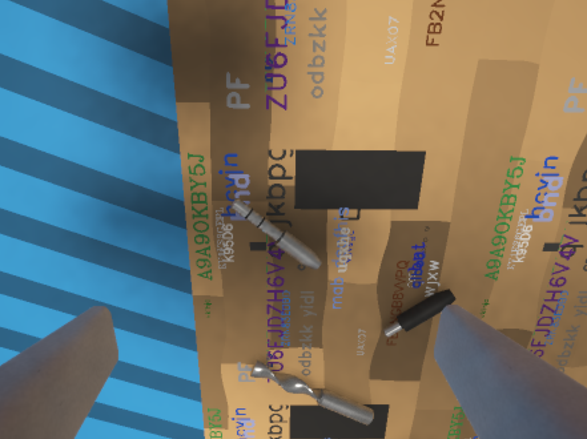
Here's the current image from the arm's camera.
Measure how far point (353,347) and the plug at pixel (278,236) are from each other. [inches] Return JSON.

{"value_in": 3.4}

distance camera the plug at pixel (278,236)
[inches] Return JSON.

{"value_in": 7.9}

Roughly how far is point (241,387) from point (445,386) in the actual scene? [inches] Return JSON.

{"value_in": 5.1}

